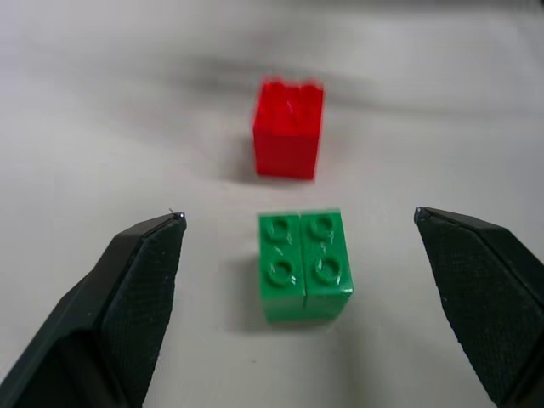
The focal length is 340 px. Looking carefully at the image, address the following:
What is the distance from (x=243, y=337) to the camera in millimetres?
122

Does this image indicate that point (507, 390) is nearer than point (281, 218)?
Yes

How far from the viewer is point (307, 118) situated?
13.7 cm

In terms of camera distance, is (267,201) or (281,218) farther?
(267,201)

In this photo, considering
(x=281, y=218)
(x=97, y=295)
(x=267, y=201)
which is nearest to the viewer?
(x=97, y=295)

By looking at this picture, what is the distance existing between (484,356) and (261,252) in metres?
0.063

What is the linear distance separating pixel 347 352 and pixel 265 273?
44 mm

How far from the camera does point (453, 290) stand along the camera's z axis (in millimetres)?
83

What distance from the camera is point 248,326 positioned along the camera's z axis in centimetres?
12.4

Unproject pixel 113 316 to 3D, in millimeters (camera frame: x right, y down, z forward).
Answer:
(-28, 20, 59)

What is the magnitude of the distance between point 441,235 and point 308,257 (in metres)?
0.039

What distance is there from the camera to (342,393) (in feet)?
0.368

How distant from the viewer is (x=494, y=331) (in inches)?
2.67

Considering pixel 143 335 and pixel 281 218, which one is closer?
pixel 143 335

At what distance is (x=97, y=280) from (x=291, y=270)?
0.057 m

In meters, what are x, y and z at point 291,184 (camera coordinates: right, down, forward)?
(0.009, -0.010, 0.159)

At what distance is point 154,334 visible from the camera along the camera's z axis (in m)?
0.075

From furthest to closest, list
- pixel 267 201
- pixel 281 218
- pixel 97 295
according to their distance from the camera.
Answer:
pixel 267 201 → pixel 281 218 → pixel 97 295

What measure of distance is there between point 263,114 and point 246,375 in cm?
9.9

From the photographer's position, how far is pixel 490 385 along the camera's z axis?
0.069 meters

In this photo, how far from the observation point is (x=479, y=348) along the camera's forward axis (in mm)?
72

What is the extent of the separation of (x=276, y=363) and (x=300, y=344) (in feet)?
0.035

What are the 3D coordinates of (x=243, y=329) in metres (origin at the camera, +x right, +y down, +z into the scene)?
(-0.011, 0.046, 0.123)
